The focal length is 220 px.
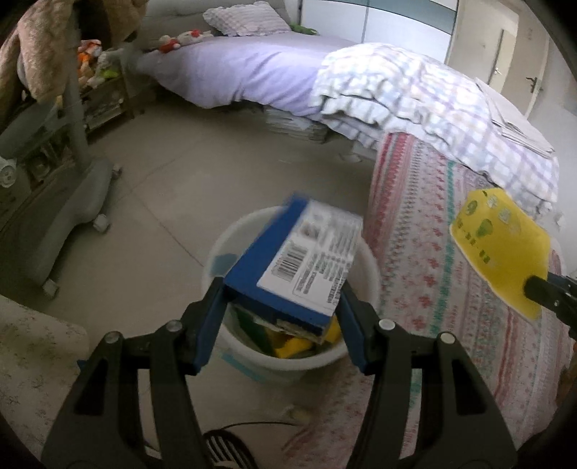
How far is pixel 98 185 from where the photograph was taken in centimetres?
57.7

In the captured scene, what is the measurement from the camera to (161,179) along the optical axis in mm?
726

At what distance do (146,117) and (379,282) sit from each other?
4.743 ft

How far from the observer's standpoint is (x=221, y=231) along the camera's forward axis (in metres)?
0.611

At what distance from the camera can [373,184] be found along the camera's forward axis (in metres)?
0.347

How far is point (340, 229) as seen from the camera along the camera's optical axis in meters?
0.131

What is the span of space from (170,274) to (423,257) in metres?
0.552

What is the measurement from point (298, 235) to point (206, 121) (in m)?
1.081

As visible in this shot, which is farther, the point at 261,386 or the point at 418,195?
the point at 261,386

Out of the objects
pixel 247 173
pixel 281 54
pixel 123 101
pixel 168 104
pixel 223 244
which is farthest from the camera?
pixel 168 104

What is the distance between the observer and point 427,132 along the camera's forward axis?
0.352 m

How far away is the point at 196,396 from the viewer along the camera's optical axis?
347 mm

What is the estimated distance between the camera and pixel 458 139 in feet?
1.015

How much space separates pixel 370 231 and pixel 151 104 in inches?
62.86

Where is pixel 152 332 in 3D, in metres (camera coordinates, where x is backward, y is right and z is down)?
(-0.426, -0.305, 0.252)

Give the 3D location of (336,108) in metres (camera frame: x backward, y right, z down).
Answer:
(-0.428, 0.123, -0.260)

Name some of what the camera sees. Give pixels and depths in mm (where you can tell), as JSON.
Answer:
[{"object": "grey wheeled chair", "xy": [72, 201]}, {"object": "checked quilt", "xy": [414, 97], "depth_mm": 355}, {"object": "white bin", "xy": [288, 364], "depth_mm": 164}, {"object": "blue cardboard box", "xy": [288, 263], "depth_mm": 112}]

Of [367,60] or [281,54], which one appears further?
[281,54]
